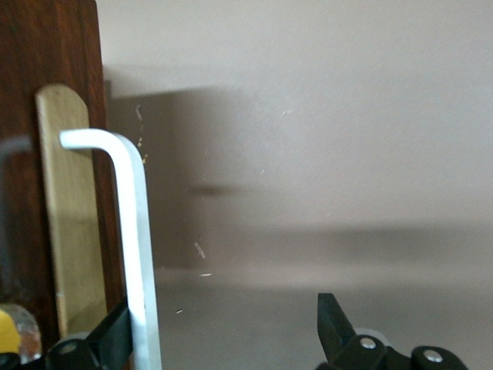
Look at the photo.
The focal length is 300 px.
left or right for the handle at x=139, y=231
left

